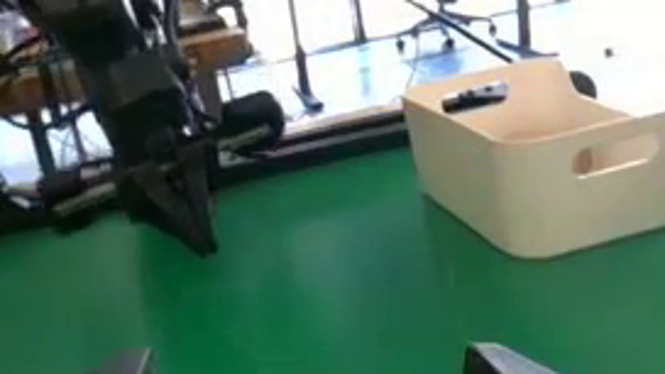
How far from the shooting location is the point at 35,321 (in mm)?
531

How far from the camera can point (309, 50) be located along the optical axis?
4.437 metres

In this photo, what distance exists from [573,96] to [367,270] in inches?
9.43

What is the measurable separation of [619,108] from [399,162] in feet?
0.669

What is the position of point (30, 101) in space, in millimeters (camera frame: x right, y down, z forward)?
(-643, -182, 1661)

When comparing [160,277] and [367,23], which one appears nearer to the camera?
[160,277]

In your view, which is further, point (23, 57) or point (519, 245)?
point (23, 57)

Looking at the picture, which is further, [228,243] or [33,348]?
[228,243]

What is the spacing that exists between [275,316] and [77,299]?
163 mm

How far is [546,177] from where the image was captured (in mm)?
491

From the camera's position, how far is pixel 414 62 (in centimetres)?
439.5

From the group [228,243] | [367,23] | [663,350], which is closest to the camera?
[663,350]

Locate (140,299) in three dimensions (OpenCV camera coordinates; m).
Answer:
(-0.134, 0.078, 0.542)

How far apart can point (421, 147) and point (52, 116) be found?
1294 millimetres

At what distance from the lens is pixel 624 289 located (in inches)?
18.25

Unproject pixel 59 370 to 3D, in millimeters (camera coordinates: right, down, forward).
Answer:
(-165, 110, 462)

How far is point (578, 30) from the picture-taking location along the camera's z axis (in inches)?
177.12

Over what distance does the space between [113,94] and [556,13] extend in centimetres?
450.1

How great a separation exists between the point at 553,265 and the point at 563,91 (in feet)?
0.671

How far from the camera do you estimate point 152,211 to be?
56.0 cm

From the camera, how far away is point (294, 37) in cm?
431.8

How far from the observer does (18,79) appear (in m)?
1.651

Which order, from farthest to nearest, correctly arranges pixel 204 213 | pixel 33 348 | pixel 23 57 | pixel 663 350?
pixel 23 57 → pixel 204 213 → pixel 33 348 → pixel 663 350
